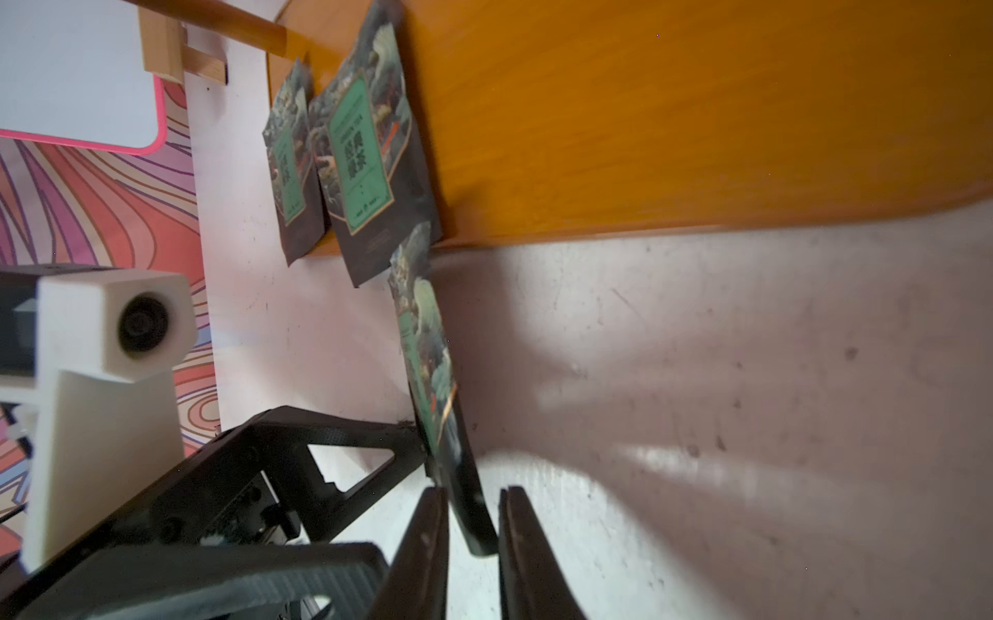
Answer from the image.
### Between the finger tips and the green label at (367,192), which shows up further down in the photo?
The finger tips are further down in the photo.

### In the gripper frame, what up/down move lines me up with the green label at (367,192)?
It's 64 millimeters up.

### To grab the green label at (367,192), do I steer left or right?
Confirmed: left.

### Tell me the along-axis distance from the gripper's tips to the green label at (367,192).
86 millimeters or so.

